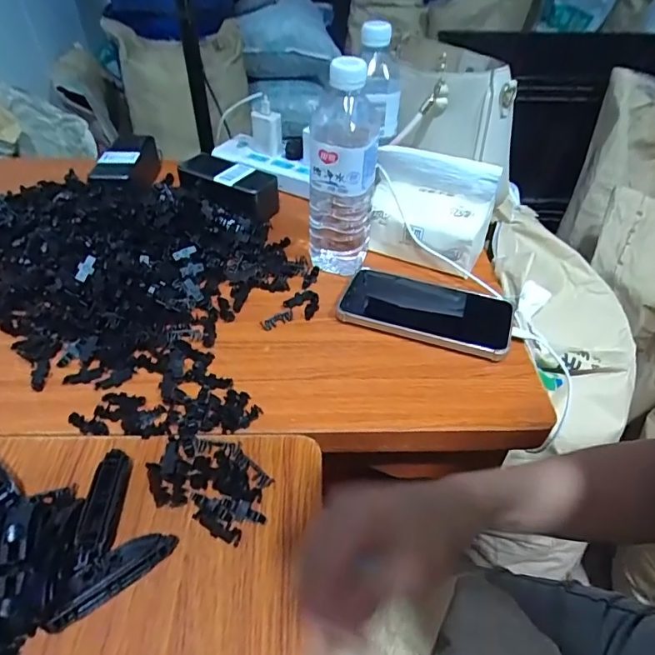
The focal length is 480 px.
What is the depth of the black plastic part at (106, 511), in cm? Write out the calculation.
Endpoints: (118, 449), (88, 559)
Physical size ≈ 7.9 cm
Size in pixels = sqrt((118 - 88)^2 + (559 - 449)^2) = 114 px
Distance = focal length * physical size / size in pixels = 480 * 7.9 / 114 = 33.3 cm
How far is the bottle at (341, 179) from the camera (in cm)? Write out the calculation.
Endpoints: (352, 56), (330, 273)
Physical size ≈ 21.9 cm
Size in pixels = sqrt((352 - 330)^2 + (273 - 56)^2) = 218 px
Distance = focal length * physical size / size in pixels = 480 * 21.9 / 218 = 48.2 cm
